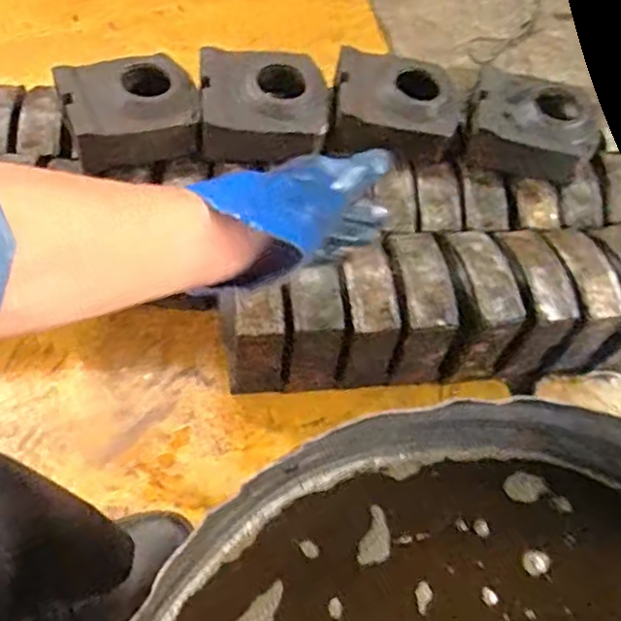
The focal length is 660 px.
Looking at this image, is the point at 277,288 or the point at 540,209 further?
the point at 540,209

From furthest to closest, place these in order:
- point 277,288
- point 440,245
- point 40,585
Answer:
point 440,245 > point 277,288 > point 40,585

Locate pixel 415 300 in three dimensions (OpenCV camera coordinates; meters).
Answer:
(0.139, -0.013, 0.867)

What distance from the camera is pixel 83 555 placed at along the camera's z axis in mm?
522

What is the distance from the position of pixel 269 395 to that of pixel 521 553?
0.490 metres

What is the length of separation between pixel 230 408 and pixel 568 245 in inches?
21.48

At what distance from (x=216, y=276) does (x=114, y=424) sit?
1.848ft

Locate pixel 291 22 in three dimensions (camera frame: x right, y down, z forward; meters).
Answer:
(-0.046, -0.697, 1.595)

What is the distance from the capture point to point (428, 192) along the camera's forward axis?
984mm

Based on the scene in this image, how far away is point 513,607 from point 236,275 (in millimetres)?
339

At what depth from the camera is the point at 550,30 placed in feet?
5.363

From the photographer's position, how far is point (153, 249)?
1.384 feet

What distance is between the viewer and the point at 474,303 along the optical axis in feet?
2.892

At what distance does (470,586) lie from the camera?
1.724ft

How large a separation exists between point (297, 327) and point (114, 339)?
35.2 centimetres

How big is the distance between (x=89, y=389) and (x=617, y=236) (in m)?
0.829

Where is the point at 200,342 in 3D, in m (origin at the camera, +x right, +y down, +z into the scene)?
(-0.170, 0.049, 1.019)

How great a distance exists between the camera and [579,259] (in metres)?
0.933

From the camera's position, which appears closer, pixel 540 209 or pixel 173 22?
pixel 540 209

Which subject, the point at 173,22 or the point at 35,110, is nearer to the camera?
the point at 35,110

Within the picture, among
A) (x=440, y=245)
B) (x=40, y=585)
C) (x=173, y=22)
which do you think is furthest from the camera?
(x=173, y=22)

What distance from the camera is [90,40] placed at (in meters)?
1.496

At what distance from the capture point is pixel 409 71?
0.998 meters
